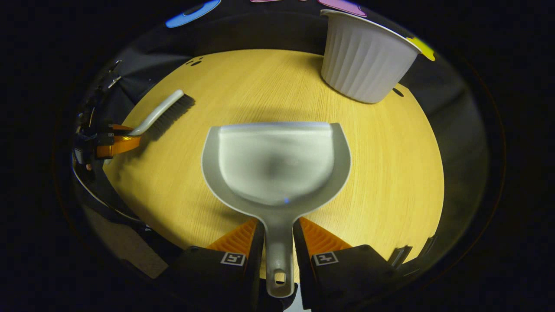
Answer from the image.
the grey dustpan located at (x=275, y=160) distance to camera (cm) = 18.6
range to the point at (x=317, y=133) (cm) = 19.0
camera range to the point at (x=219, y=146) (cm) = 19.0
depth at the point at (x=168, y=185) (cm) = 18.2
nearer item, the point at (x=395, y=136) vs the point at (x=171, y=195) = point at (x=171, y=195)
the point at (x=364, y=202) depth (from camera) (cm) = 17.7
